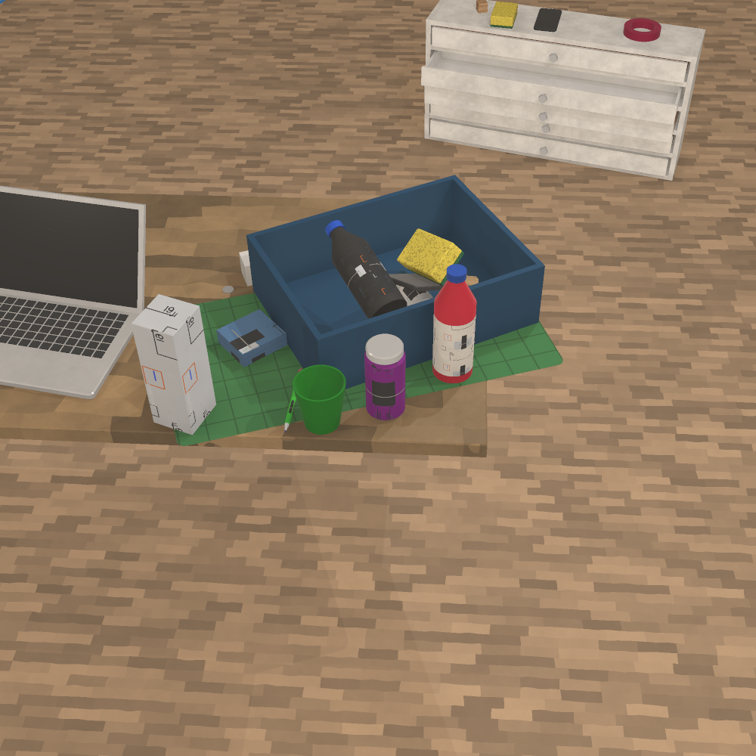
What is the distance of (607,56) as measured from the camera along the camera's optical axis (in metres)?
3.284

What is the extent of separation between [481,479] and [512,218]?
1102 mm

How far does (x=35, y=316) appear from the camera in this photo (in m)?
1.813

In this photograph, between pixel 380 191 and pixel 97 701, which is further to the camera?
pixel 380 191

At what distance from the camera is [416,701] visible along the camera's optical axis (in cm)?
215.2

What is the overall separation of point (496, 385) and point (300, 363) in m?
1.171

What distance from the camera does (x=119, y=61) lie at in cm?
417.2

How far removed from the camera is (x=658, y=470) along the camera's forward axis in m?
2.588

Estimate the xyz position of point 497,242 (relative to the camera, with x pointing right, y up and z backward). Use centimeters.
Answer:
(20.4, 23.2, -182.2)

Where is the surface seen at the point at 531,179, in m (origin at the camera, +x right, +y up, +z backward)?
(0.507, 0.657, -3.521)

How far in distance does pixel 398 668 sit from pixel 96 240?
1.066 metres

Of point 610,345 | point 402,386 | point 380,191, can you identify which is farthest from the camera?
point 380,191

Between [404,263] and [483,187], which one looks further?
[483,187]

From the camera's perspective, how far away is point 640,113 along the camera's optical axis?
3.252 m

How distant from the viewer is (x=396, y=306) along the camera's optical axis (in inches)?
65.38

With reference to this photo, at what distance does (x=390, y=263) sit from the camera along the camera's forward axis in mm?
1918

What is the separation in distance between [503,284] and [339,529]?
38.07 inches
